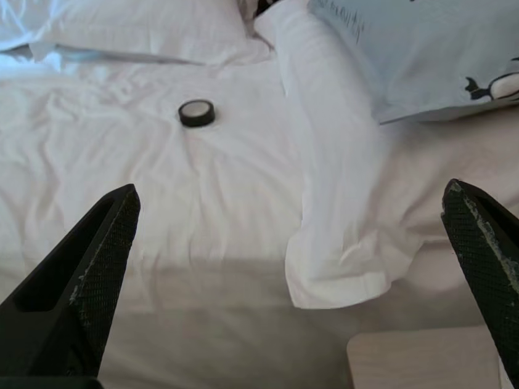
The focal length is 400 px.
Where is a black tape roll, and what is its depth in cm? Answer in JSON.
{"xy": [196, 111], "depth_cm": 60.1}
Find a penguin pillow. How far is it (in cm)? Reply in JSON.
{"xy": [465, 49], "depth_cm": 30.1}
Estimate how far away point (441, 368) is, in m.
0.337
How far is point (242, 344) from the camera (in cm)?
44.3
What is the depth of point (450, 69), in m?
0.303
